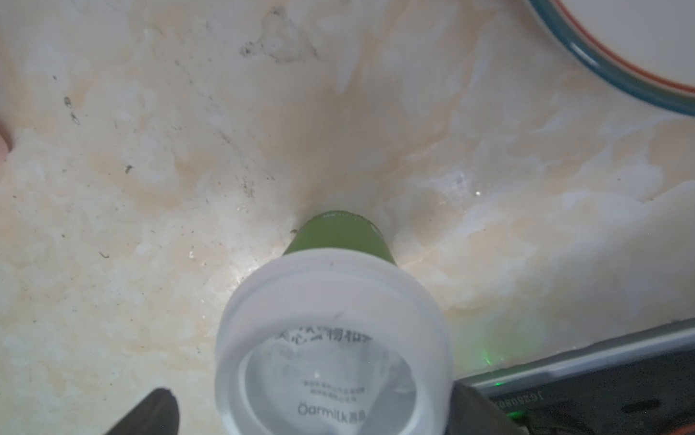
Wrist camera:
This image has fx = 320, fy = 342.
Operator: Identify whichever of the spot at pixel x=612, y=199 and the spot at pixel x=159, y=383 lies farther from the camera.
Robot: The spot at pixel x=159, y=383
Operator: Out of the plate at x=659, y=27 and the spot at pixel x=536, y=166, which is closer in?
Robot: The plate at x=659, y=27
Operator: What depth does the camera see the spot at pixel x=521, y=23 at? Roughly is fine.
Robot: 120 millimetres
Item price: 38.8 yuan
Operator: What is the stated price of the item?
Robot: The stated price of the item is 38.8 yuan.
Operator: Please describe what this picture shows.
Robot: The picture shows a top-down view of a lidded container on a marble-patterned surface, with part of a round dish at the upper right and a dark device at the lower right.
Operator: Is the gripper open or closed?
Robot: The gripper is open.
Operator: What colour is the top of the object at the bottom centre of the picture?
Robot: White
